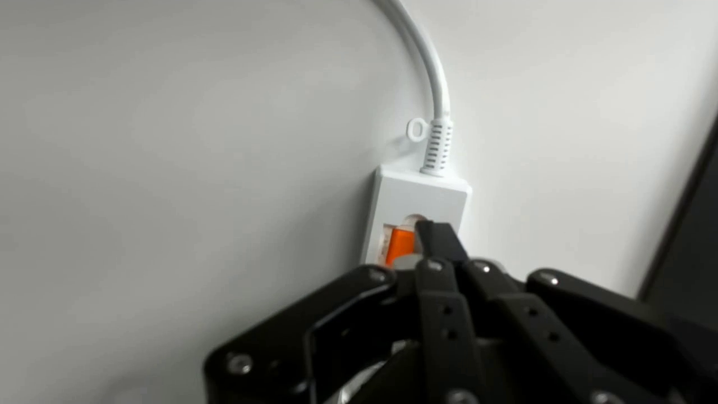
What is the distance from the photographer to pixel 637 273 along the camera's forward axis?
0.24m

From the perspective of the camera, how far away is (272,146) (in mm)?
239

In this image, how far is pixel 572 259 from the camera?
0.803ft

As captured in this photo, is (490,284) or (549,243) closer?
(490,284)

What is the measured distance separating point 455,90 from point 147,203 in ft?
0.64

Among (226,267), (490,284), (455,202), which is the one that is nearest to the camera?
(490,284)

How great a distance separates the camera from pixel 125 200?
0.830ft

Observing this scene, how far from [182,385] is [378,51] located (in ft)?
0.63

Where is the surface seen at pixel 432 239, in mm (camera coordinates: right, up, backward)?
(26, -13, -149)

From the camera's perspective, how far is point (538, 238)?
0.24 metres

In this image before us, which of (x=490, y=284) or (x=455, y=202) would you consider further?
(x=455, y=202)

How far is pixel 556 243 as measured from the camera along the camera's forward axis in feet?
0.80

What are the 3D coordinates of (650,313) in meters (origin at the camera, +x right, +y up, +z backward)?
(0.073, -0.028, -0.105)

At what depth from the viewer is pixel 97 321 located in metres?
0.27

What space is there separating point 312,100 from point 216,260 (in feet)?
0.38

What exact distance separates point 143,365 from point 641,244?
325mm

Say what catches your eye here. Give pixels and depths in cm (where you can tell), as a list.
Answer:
- ribbed collar [437,148]: 22.3 cm
- power cord [429,62]
- black counter [699,241]: 23.7 cm

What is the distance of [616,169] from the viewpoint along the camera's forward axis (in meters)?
0.23
